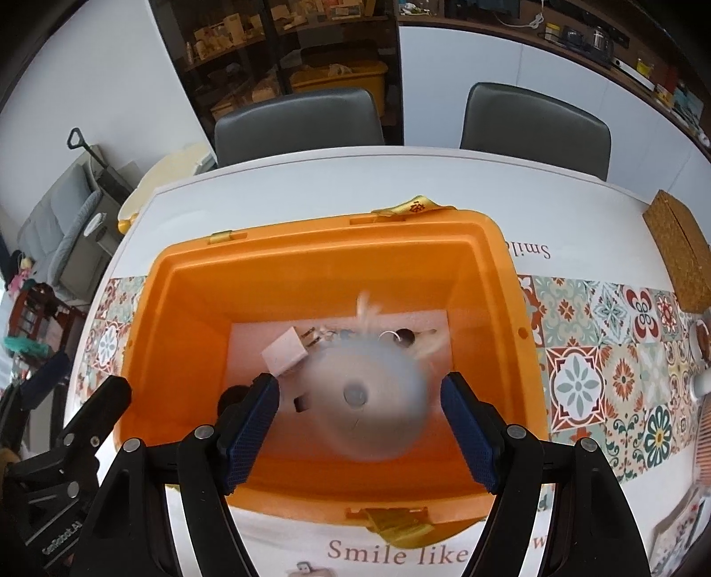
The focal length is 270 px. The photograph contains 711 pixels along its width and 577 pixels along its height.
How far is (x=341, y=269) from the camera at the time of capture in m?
0.220

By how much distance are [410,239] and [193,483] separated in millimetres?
187

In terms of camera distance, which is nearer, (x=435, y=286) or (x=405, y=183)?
(x=435, y=286)

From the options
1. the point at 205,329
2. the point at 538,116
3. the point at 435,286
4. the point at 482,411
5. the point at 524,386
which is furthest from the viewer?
the point at 538,116

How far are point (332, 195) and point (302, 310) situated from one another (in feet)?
0.750

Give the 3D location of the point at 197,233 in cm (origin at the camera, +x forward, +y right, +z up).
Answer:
(42.6, -29.6, 13.3)

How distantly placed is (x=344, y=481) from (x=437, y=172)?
18.21 inches

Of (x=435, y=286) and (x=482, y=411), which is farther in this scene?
(x=435, y=286)

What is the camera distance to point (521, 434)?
2.73 inches

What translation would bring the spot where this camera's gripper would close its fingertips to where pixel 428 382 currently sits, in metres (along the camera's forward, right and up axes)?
(0.129, 0.066, -0.040)

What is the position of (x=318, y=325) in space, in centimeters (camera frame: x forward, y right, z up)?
(30.1, -4.6, -2.2)

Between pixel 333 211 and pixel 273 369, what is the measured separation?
0.838 feet

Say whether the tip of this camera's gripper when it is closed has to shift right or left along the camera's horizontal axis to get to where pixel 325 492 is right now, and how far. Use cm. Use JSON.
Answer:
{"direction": "left", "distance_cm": 2.1}

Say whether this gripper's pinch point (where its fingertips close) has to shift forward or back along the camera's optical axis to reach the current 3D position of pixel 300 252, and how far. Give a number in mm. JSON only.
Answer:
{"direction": "forward", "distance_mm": 71}

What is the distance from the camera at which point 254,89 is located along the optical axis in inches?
32.94

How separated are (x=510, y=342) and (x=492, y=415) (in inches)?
2.99

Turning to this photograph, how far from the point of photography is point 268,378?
10.5 centimetres

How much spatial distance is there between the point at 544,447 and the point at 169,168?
1.738m

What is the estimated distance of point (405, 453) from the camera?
230 mm

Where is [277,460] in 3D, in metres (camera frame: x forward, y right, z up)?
(0.232, -0.081, -0.152)

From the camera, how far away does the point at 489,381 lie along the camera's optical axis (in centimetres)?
16.1

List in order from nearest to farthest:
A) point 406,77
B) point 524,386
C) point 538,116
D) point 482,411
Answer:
point 482,411 → point 524,386 → point 538,116 → point 406,77

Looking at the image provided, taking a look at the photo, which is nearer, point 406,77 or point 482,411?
point 482,411

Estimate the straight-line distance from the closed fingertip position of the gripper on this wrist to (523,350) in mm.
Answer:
91

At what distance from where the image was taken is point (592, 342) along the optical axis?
0.849ft

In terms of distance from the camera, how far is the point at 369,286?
0.242 meters

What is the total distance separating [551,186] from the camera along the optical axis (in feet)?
1.285
